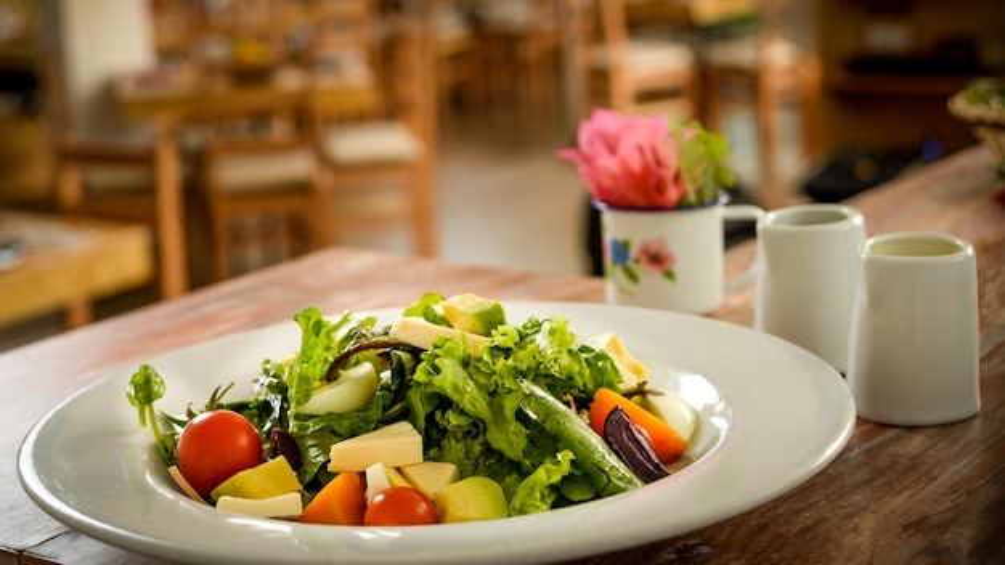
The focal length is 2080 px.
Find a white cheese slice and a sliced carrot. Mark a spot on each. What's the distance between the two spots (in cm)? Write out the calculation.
White cheese slice: pixel (432, 333), depth ≈ 69.9 cm
Sliced carrot: pixel (639, 419), depth ≈ 70.2 cm
Difference in the image plane ≈ 7.6 cm
Depth difference = 70.2 - 69.9 = 0.3 cm
Straight-line distance = sqrt(difference in the image plane^2 + depth difference^2) = sqrt(7.6^2 + 0.3^2) = 7.6 cm
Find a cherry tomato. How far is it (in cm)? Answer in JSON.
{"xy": [217, 448], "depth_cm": 68.2}
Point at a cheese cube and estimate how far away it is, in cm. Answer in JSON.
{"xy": [378, 448], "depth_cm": 66.4}
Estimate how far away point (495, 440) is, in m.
0.67
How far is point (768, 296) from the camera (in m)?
0.81
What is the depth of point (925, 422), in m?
0.74
